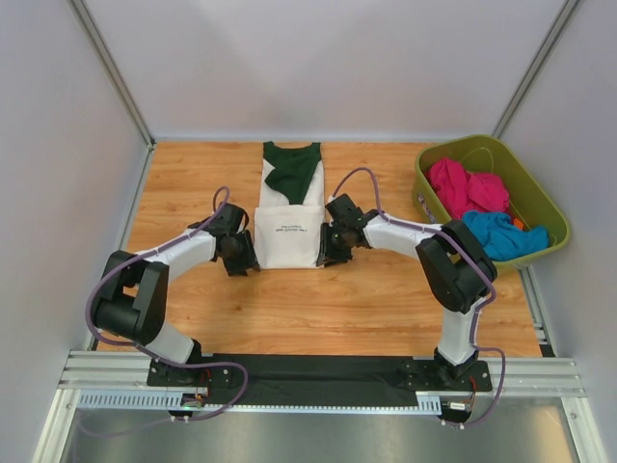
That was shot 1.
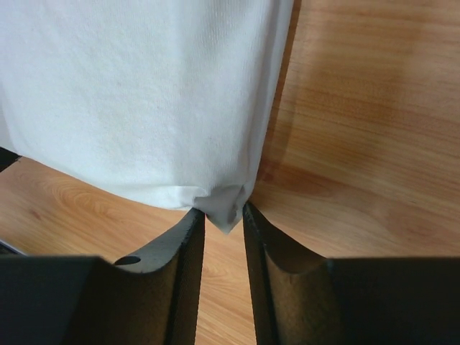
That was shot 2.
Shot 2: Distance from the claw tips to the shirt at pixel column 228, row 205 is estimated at 2 cm.
